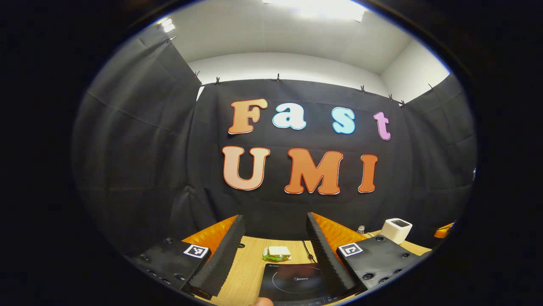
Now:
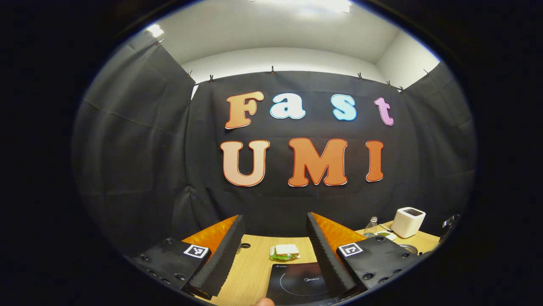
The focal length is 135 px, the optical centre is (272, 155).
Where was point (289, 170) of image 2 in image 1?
[286, 177]
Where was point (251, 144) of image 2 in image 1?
[252, 151]
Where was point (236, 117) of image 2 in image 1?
[240, 122]
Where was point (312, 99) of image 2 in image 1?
[314, 111]
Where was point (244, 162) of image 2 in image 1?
[244, 167]
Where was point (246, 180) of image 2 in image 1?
[245, 185]
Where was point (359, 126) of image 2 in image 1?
[356, 140]
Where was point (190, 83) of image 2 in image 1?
[196, 84]
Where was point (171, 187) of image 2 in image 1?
[171, 186]
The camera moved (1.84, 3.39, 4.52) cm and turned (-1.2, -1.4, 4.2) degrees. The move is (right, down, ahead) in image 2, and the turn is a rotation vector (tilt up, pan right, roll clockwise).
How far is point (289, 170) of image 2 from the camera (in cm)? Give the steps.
In image 1: (286, 177)
Lens distortion: small
Without the rotation = (286, 177) rotated by (1.2, 1.4, -4.2) degrees = (291, 173)
Disparity in y = 173 - 170 = 3 px, too small to triangulate
Depth by eye ≈ 74.7 cm
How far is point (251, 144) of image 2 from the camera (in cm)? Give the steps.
In image 1: (252, 151)
Lens distortion: small
Without the rotation = (252, 151) rotated by (1.2, 1.4, -4.2) degrees = (255, 150)
Disparity in y = 150 - 144 = 6 px, too small to triangulate
Depth by eye ≈ 79.3 cm
